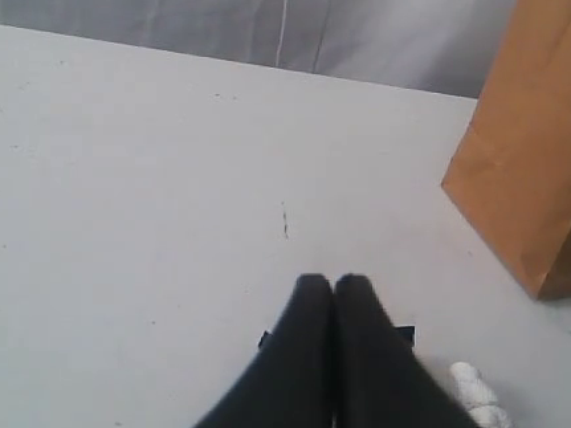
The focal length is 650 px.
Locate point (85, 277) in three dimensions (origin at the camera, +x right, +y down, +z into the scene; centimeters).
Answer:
(-12.7, 4.0, 43.4)

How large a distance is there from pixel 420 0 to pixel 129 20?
35.0 cm

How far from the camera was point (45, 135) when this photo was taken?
54.3 cm

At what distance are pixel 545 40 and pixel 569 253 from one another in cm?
15.4

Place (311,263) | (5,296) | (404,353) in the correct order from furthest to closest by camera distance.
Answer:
(311,263), (5,296), (404,353)

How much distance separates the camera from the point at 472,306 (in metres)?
0.474

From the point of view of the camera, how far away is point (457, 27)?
77.8 cm

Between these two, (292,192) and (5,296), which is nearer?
(5,296)

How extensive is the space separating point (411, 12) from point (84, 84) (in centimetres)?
39.5

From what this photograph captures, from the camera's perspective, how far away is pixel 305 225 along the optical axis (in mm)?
511

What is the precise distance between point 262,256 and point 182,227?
0.209 ft

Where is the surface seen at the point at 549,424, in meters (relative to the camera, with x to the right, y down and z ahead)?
(0.160, 0.127, 0.406)

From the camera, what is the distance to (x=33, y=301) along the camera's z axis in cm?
41.2

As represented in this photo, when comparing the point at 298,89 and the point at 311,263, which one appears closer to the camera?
the point at 311,263

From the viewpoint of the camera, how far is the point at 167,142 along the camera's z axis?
0.566 m

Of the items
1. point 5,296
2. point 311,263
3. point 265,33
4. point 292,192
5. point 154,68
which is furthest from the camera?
point 265,33

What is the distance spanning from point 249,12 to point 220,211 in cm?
36.1

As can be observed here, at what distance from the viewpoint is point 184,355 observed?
39.9 cm

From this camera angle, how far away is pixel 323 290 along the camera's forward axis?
0.360 ft

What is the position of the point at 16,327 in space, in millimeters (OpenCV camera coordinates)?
(-153, 64, 395)

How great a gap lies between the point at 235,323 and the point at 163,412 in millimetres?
74

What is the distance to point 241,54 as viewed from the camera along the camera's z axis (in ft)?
2.658

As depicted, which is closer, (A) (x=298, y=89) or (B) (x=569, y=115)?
(B) (x=569, y=115)
